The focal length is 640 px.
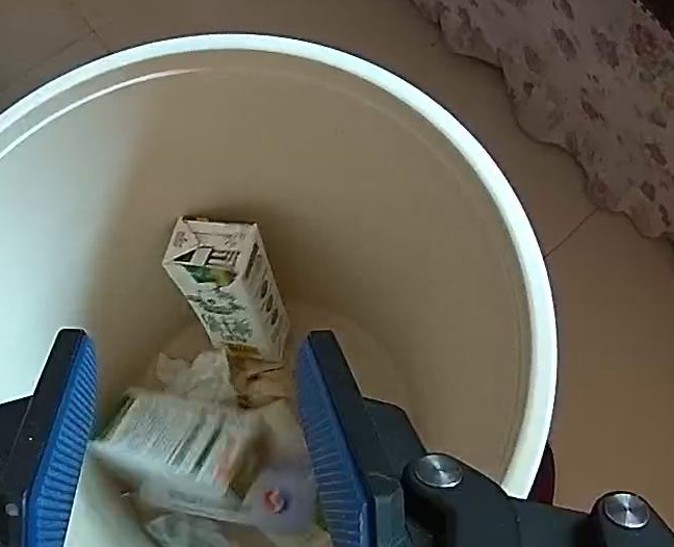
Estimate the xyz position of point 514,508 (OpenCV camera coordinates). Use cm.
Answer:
(2.4, 3.0, 7.8)

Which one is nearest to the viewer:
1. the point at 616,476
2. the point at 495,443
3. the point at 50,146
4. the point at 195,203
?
the point at 495,443

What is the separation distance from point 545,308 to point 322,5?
64.8 cm

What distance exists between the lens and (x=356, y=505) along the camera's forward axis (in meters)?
0.080

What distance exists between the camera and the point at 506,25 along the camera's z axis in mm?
554

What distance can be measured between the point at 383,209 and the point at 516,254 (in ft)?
0.324

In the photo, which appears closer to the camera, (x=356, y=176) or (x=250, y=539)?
(x=356, y=176)

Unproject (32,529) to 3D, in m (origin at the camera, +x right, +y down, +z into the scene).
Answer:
(-0.038, 0.036, 0.074)

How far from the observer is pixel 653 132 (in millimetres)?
451

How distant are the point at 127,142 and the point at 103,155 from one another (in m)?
0.014

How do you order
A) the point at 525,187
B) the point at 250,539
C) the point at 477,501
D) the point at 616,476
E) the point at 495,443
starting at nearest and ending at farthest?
the point at 477,501, the point at 495,443, the point at 250,539, the point at 616,476, the point at 525,187

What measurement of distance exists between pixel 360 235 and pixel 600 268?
1.184ft

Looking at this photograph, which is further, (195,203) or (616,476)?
(616,476)

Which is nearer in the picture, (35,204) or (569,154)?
(35,204)

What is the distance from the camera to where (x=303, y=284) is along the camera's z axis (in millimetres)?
416

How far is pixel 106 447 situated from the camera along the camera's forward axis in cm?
37.2

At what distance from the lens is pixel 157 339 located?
418 millimetres

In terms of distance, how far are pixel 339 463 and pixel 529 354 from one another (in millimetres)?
127

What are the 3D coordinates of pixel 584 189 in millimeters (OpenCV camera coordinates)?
(259, -77, 628)

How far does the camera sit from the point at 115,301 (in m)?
0.375

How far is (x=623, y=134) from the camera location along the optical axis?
0.500 metres

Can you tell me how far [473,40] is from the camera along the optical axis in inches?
25.64

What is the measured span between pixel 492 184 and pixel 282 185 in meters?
0.137
